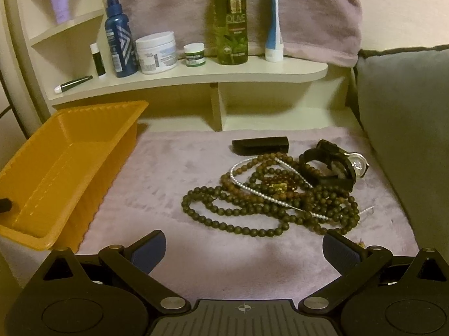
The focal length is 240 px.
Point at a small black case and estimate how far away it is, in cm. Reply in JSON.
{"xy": [261, 145], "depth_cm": 32.3}
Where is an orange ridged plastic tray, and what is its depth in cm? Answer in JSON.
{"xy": [57, 182], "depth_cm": 30.7}
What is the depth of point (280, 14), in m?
0.313
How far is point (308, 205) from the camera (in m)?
0.241
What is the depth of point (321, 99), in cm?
42.3
